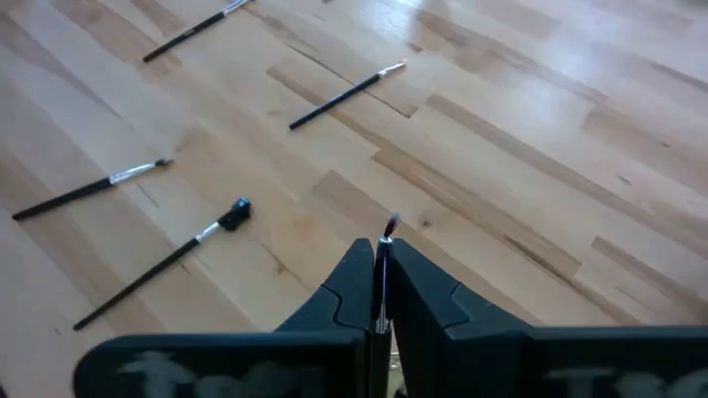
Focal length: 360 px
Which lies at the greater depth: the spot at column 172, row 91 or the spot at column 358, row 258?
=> The spot at column 172, row 91.
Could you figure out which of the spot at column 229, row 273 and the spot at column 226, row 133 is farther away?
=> The spot at column 226, row 133.
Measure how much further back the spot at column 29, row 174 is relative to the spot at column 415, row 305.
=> Around 25.3 centimetres.
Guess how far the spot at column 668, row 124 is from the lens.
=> Around 33.1 centimetres.
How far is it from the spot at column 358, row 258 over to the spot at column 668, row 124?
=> Around 38.9 centimetres.
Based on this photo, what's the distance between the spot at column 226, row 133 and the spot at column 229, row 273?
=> Around 13.8 centimetres.
